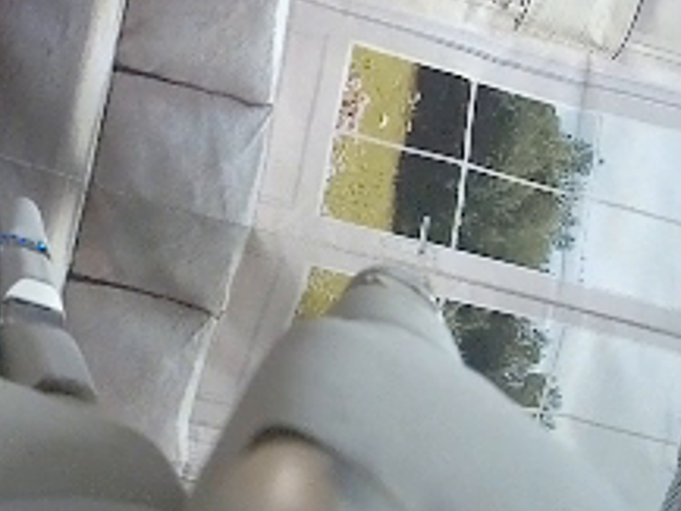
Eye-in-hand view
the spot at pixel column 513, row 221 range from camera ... 0.73 metres
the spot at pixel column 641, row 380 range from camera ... 0.81 metres
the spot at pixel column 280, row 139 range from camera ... 0.63 metres
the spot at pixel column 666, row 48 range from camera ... 0.80 metres
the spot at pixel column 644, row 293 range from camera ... 0.80 metres
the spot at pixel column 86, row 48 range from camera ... 0.55 metres
